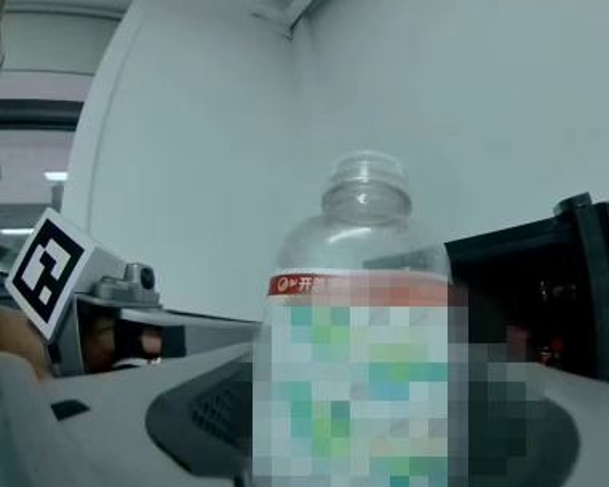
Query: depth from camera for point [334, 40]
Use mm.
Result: 1048 mm
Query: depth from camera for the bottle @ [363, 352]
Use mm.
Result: 55 mm
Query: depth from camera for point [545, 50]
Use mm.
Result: 333 mm
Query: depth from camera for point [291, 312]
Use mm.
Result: 69 mm
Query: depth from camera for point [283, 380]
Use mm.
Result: 62 mm
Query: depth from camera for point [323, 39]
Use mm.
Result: 1123 mm
